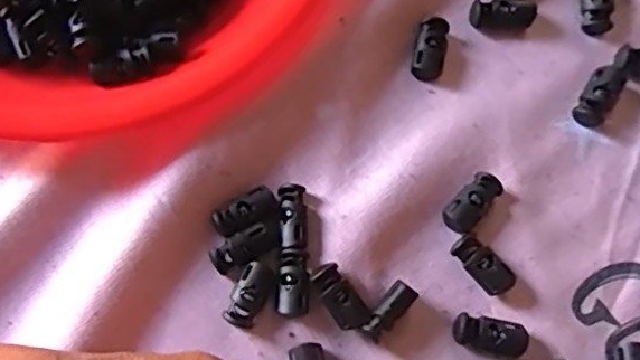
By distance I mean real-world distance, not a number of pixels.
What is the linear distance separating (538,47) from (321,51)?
0.344ft

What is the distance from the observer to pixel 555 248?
0.957ft

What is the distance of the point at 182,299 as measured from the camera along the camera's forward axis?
259 millimetres

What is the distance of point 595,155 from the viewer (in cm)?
31.0

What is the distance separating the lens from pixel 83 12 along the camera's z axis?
0.259 meters

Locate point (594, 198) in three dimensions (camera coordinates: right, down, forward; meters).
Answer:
(0.118, 0.009, 0.303)

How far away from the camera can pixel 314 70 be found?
0.283 metres

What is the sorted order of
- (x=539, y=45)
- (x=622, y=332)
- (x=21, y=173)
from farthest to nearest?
1. (x=539, y=45)
2. (x=622, y=332)
3. (x=21, y=173)

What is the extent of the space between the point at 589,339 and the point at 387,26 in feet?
0.522

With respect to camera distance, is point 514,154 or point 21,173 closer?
point 21,173

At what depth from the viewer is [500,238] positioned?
0.289 meters

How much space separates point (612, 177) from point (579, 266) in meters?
0.045

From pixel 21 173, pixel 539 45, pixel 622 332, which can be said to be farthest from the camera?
pixel 539 45

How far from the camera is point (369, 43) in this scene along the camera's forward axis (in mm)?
293

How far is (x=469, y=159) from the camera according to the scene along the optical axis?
0.967 ft

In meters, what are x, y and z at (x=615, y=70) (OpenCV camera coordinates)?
(0.130, -0.048, 0.315)

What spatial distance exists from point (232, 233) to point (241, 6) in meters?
0.106

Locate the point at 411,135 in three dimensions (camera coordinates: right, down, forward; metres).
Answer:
(0.039, -0.019, 0.295)

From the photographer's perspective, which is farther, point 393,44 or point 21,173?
point 393,44

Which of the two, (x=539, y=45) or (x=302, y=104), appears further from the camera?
(x=539, y=45)

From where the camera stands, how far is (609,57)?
1.053ft

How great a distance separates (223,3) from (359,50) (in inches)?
2.57

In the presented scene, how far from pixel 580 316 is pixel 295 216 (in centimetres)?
12.8
